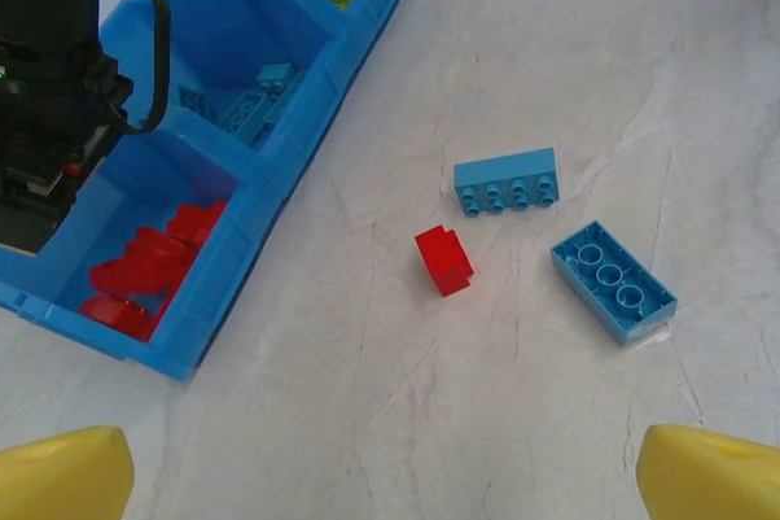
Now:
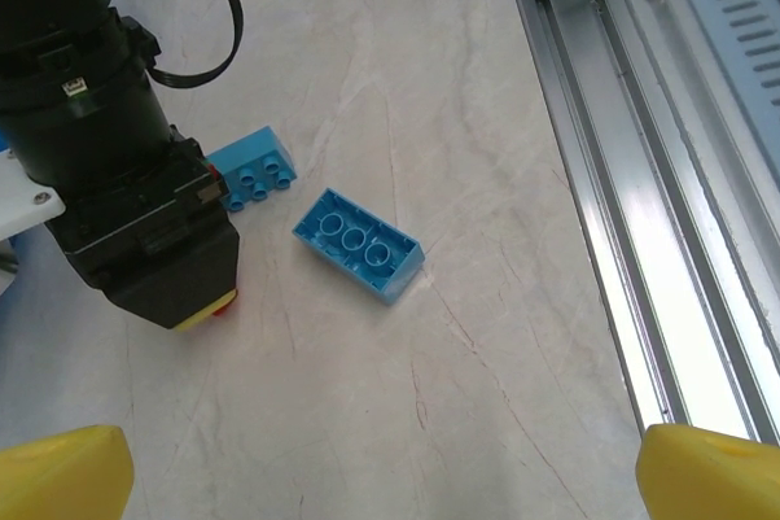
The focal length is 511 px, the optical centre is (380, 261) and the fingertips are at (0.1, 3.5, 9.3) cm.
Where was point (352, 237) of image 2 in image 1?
[607, 272]
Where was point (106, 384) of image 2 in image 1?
[345, 321]
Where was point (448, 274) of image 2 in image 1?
[693, 338]
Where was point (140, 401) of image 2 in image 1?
[368, 346]
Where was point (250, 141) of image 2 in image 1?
[532, 157]
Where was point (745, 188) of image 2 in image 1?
out of view
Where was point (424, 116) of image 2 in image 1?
[709, 177]
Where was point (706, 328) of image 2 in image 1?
out of view
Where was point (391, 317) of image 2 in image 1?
[621, 357]
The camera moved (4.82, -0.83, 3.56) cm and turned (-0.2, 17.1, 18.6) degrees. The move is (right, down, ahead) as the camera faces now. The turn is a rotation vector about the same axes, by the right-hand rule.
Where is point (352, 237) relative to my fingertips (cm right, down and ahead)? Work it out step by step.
Same point in image 1: (607, 272)
Lens distortion: small
With the camera's turn undone = (607, 272) rotated by (0.2, -17.1, -18.6) degrees = (436, 226)
Disparity in x = 436 - 352 = 84 px
Pixels from centre = 436 - 380 = 56 px
Depth = (focal length * move right - pixels from centre * move ahead) / disparity = (511 * 4.82 - 56 * 3.56) / 84 = (2463.02 - 199.36) / 84 = 2263.66 / 84 = 26.9 cm
Right of the camera = (x - centre x) * depth / focal length = (352 - 380) * 26.9 / 511 = -1.5 cm
Down from the camera = (y - centre y) * depth / focal length = (237 - 261) * 26.9 / 511 = -1.3 cm
From the fingertips = (right, down, depth) - fingertips = (-1.5, -1.3, 26.9) - (0.1, 3.5, 9.3) = (-1.6, -4.8, 17.6) cm
Is that point where the fingertips would close? no
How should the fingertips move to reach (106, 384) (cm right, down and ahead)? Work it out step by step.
Same point in image 1: (345, 321)
Lens distortion: small
With the camera's turn undone = (345, 321) rotated by (0.2, -17.1, -18.6) degrees = (209, 357)
Disparity in x = 209 - 106 = 103 px
Pixels from centre = 209 - 380 = -171 px
Depth = (focal length * move right - pixels from centre * move ahead) / disparity = (511 * 4.82 - (-171) * 3.56) / 103 = (2463.02 - (-608.76)) / 103 = 3071.78 / 103 = 29.8 cm
Right of the camera ≈ -16.1 cm
Down from the camera ≈ 7.3 cm
From the fingertips = (right, down, depth) - fingertips = (-16.1, 7.3, 29.8) - (0.1, 3.5, 9.3) = (-16.2, 3.8, 20.5) cm
Is that point where the fingertips would close? no
